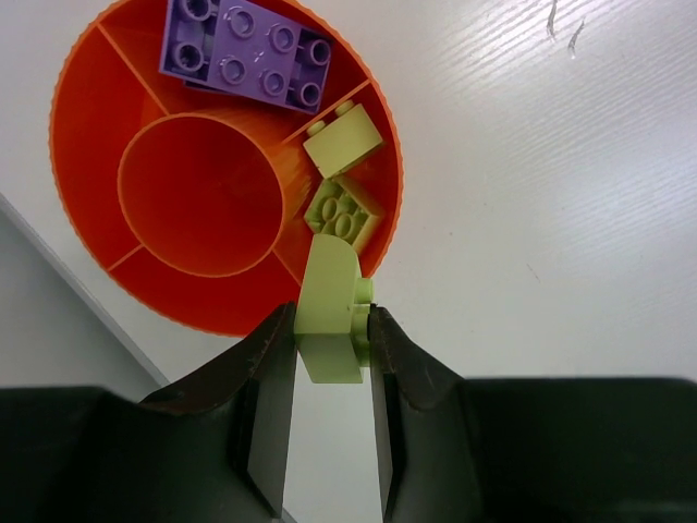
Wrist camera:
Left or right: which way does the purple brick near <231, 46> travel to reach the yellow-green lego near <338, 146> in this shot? right
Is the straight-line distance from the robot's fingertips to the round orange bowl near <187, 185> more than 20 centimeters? no
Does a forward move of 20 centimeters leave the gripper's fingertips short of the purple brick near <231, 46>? no
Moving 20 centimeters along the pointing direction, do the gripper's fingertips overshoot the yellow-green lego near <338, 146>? yes
